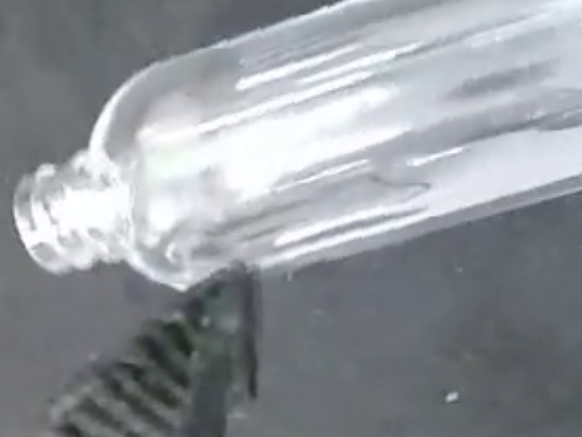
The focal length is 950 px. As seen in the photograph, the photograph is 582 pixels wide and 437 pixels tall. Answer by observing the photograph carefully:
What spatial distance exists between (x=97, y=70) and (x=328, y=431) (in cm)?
9.6

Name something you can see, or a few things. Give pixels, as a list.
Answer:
- clear uncapped bottle (381,108)

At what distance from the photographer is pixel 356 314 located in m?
0.20

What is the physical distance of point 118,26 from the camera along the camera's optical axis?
0.587 feet

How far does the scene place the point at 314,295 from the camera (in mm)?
202

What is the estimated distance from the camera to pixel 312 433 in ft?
0.72

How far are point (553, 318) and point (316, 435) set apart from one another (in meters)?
0.06

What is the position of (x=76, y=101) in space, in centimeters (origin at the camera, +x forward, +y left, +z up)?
(18.7, 4.2, 2.3)

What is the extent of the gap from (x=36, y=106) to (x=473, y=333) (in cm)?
10.1

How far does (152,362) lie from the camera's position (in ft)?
0.37

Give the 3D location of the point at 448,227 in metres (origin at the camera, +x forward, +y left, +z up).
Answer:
(0.192, -0.032, -0.002)

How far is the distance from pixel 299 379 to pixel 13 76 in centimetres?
8.8

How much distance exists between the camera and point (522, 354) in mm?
204

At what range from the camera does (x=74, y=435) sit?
3.96 inches

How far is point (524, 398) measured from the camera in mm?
209
